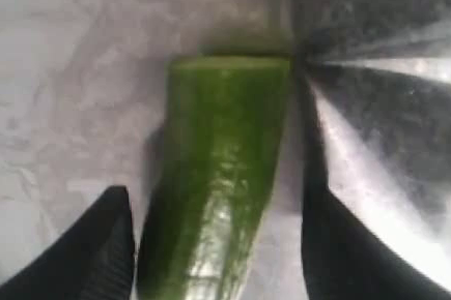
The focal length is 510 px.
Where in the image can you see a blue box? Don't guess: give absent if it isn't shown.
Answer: absent
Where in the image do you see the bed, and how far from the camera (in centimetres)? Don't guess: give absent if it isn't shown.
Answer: absent
